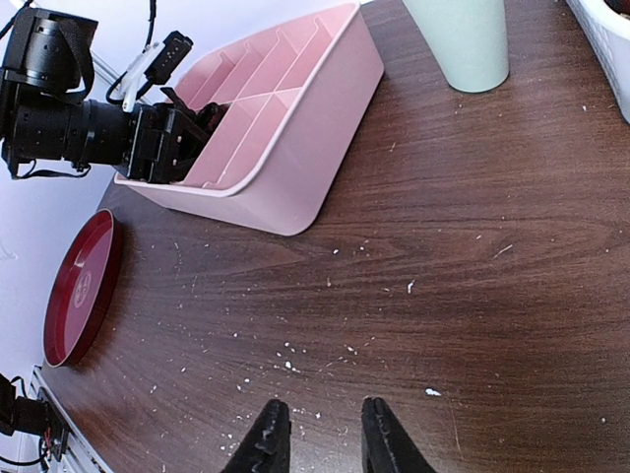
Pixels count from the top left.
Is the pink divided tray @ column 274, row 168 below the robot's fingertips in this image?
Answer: no
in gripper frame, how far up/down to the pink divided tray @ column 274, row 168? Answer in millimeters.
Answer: 41 millimeters up
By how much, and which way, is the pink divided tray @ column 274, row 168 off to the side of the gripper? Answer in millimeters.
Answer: 32 millimeters to the left
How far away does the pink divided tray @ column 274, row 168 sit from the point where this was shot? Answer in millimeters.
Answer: 218 millimeters
